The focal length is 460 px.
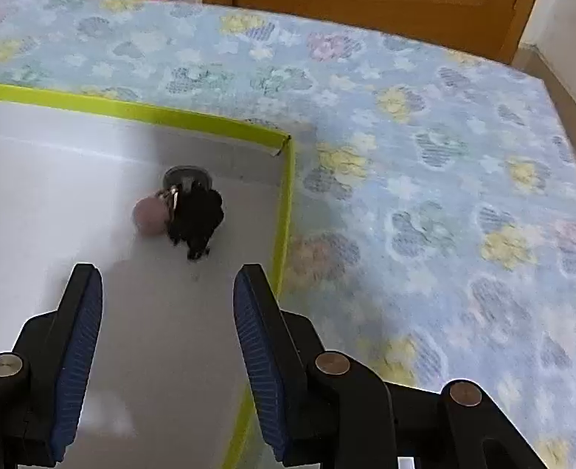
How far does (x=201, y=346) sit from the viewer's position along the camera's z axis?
6.42 inches

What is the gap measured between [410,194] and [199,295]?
11.4cm

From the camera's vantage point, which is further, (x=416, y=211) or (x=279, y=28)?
(x=279, y=28)

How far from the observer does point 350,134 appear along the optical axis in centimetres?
23.7

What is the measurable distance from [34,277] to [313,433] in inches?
5.50

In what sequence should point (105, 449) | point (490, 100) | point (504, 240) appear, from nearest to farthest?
point (105, 449)
point (504, 240)
point (490, 100)

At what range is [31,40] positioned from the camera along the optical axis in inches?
9.71

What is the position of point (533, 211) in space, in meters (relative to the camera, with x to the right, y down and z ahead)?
(0.139, -0.007, 0.228)

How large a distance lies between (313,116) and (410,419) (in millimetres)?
189

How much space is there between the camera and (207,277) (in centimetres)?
17.8

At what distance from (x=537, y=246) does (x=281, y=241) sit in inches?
5.80

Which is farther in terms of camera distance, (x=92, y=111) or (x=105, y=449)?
(x=92, y=111)

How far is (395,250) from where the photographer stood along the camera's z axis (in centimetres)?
20.2

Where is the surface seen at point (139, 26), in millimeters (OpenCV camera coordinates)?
(-94, -137, 266)

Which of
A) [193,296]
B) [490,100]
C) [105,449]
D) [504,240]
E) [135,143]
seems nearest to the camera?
[105,449]

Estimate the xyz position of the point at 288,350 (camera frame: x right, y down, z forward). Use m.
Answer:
(0.001, 0.023, 0.090)

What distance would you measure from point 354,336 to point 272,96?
139 millimetres

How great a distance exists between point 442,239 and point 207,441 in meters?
0.135

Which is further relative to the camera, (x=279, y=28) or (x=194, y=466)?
(x=279, y=28)

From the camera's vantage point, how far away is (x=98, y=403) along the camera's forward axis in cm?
14.3

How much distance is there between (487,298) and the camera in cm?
19.5

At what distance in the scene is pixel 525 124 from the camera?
26.9cm

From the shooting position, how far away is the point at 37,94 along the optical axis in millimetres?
178
